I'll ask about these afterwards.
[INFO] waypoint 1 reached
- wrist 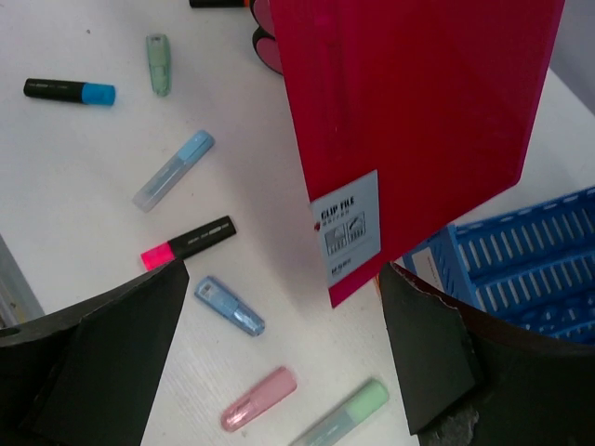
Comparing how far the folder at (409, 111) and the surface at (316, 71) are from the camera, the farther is the folder at (409, 111).
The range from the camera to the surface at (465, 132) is 27.6 cm.
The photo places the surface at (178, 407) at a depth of 37.5 cm.
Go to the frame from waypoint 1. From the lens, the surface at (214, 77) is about 46.4 cm away.
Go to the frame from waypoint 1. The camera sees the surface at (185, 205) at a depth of 42.4 cm.
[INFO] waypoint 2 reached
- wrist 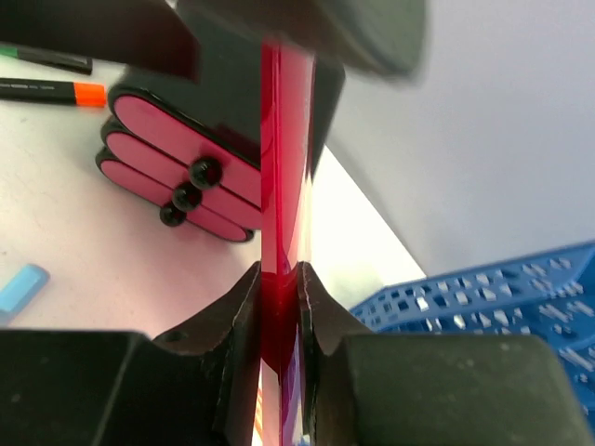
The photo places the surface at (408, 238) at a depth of 66.3 cm.
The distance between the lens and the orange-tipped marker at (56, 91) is 40.5 cm.
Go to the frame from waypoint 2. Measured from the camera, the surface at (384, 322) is 41.6 cm away.
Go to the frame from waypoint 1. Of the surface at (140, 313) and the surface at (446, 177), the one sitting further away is the surface at (446, 177).
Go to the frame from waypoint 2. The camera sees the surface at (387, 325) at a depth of 40.3 cm.
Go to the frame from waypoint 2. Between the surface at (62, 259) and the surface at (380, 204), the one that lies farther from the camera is the surface at (380, 204).
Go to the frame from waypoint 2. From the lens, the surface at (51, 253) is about 37.1 cm away.
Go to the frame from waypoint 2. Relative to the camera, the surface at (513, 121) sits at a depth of 44.9 cm.
